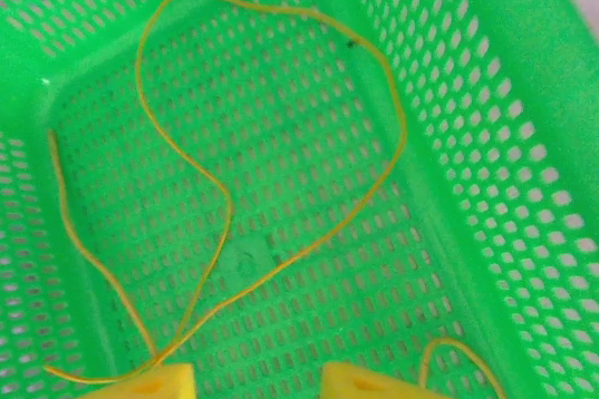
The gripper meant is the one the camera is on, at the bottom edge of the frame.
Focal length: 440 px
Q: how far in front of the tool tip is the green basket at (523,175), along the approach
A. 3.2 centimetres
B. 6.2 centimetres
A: B
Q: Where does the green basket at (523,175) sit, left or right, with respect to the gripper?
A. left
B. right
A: B
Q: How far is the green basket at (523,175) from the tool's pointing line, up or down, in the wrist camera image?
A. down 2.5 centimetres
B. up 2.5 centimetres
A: B
